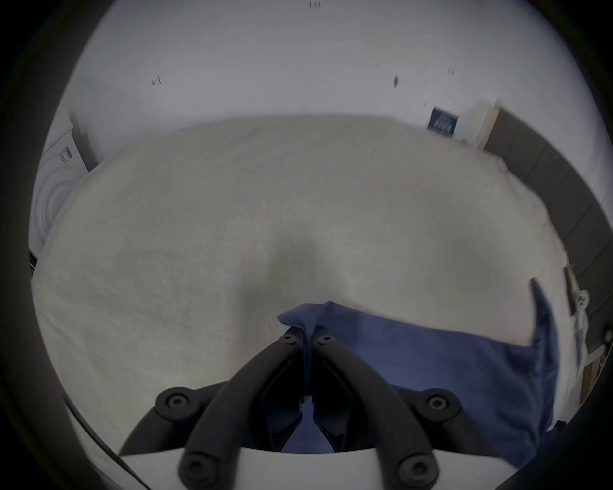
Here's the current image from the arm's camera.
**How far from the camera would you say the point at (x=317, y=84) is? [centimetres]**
roughly 52.2 centimetres

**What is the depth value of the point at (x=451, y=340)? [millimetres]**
roughly 131 millimetres

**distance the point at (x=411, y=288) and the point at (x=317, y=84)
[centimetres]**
roughly 74.2 centimetres

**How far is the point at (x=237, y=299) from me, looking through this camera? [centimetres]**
roughly 15.9 centimetres

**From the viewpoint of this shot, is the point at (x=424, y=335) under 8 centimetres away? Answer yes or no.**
no

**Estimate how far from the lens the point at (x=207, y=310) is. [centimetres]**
roughly 14.9 centimetres

